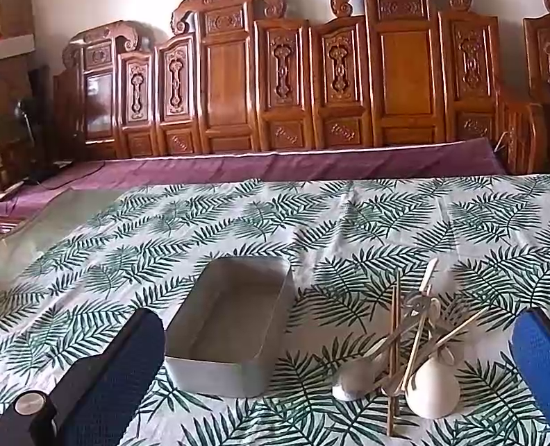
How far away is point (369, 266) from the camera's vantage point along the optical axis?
2.049ft

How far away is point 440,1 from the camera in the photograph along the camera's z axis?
4.273ft

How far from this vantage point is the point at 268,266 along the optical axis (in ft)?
1.95

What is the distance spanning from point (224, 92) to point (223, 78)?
0.198 feet

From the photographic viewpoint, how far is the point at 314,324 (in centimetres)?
52.8

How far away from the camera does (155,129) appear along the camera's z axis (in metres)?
1.82

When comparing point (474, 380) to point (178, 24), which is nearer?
point (474, 380)

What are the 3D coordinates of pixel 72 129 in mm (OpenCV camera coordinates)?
(-1058, -458, 1998)

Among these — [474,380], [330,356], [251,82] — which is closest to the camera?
[474,380]

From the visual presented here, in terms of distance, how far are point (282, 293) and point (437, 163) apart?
2.973 ft

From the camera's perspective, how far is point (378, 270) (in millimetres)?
607

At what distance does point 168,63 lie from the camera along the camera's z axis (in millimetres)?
1735

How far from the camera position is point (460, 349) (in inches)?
17.16

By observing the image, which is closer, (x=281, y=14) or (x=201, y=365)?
(x=201, y=365)

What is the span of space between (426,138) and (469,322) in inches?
44.33

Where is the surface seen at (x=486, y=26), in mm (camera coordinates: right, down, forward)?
(735, -699, 1267)

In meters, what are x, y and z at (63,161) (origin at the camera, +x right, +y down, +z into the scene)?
(-1.082, -0.287, 1.969)

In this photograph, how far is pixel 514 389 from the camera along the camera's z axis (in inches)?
14.29

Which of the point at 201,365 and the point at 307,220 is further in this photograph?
the point at 307,220

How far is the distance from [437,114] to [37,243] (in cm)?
132.0

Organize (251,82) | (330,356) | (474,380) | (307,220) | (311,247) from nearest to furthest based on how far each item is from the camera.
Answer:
(474,380) → (330,356) → (311,247) → (307,220) → (251,82)

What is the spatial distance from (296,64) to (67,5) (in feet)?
4.38

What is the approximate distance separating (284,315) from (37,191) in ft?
5.00
